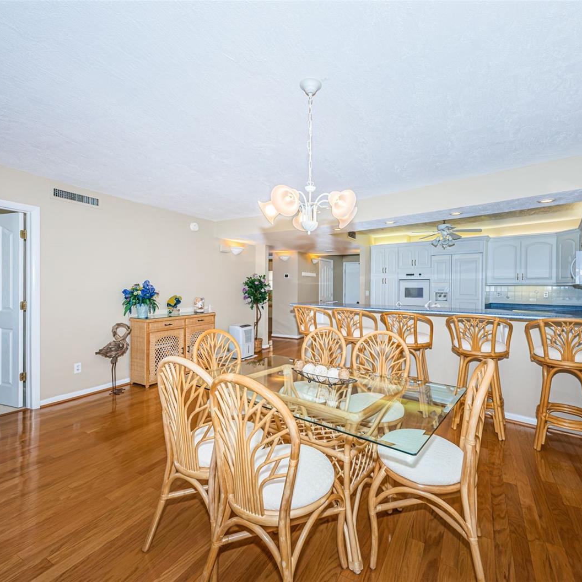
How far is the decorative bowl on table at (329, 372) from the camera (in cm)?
209.0
